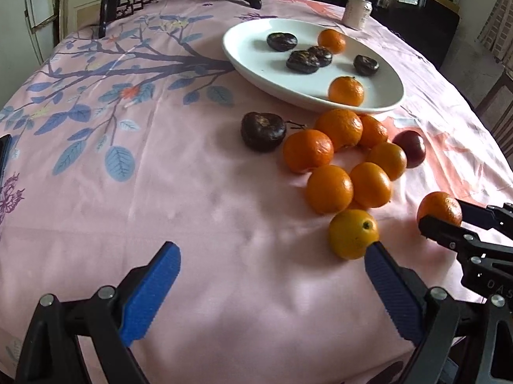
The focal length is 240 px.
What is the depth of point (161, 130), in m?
0.207
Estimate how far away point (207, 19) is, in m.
0.378
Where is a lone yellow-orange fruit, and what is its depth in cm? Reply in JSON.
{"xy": [354, 234], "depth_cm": 14.2}
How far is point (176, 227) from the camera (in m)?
0.157
